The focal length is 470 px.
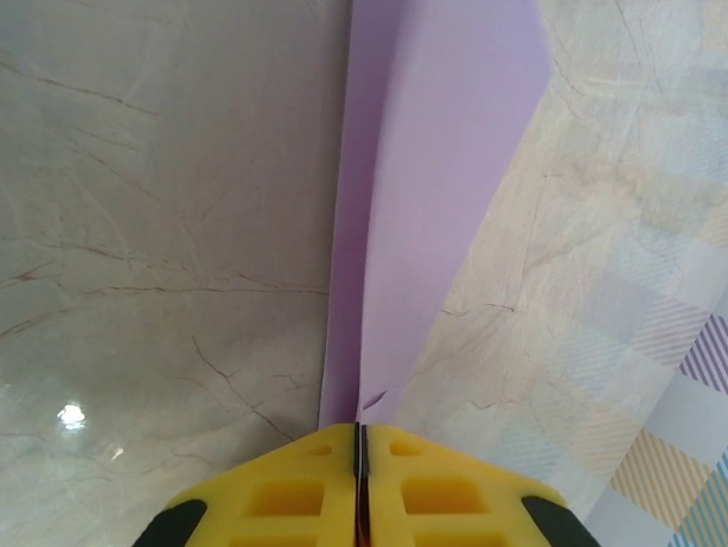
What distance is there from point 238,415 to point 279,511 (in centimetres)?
5.2

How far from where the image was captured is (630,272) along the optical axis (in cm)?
28.5

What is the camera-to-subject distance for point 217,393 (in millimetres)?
112

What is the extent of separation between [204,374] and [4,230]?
51mm

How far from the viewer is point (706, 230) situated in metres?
0.372

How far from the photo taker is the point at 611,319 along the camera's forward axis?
298mm

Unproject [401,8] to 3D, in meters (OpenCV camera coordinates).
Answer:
(0.008, -0.059, 0.103)

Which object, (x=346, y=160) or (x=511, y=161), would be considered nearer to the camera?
(x=346, y=160)

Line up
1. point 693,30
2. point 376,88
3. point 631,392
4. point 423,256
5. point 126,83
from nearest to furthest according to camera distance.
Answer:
point 126,83 → point 376,88 → point 423,256 → point 693,30 → point 631,392

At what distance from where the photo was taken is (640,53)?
182 millimetres

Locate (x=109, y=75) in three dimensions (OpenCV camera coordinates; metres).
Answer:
(-0.040, -0.031, 0.072)

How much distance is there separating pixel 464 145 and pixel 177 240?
8.6cm

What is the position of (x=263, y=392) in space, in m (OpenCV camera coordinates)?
(-0.026, 0.031, 0.122)

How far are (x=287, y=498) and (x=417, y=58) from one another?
99 millimetres

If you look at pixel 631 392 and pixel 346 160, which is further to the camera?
pixel 631 392

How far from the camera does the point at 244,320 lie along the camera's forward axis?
109 mm

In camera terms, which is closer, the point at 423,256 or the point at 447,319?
the point at 423,256

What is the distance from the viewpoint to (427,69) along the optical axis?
116 mm

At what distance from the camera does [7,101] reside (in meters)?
0.065

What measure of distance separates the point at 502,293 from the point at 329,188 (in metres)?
0.103

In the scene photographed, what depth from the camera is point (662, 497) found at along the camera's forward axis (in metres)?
0.555

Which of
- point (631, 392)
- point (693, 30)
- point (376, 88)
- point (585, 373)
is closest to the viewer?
point (376, 88)
